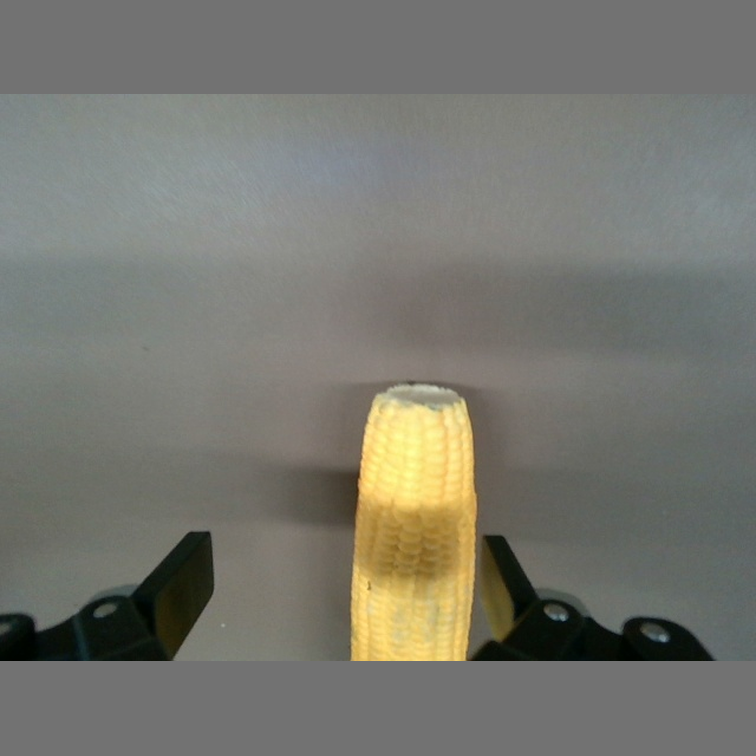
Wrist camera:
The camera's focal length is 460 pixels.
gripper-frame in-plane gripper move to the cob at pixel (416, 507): 23 mm right; 18 mm up.
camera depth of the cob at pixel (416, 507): 153 mm.
